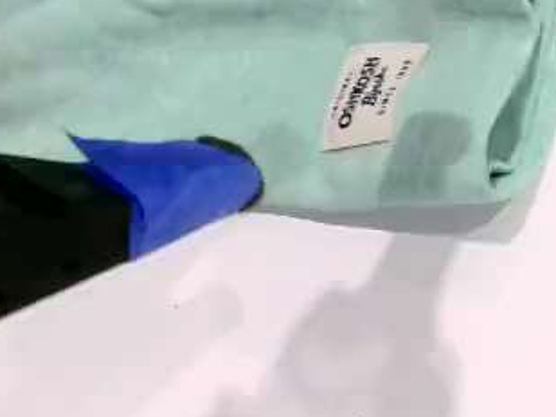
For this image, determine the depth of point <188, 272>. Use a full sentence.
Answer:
The camera sees point <188, 272> at a depth of 7.5 inches.
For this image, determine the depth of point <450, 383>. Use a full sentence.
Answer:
The camera sees point <450, 383> at a depth of 5.9 inches.
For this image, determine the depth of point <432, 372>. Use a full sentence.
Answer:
The camera sees point <432, 372> at a depth of 6.0 inches.
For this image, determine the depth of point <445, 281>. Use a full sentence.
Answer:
The camera sees point <445, 281> at a depth of 6.1 inches.
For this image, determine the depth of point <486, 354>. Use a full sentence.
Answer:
The camera sees point <486, 354> at a depth of 5.8 inches.
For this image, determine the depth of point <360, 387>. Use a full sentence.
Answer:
The camera sees point <360, 387> at a depth of 6.3 inches.
